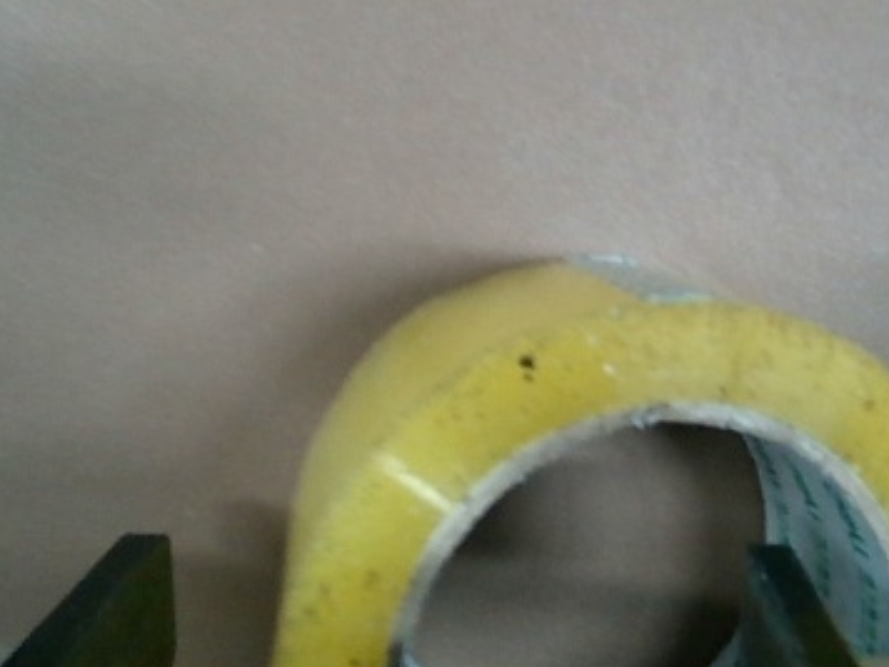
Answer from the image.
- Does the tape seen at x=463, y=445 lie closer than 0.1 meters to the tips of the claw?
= Yes.
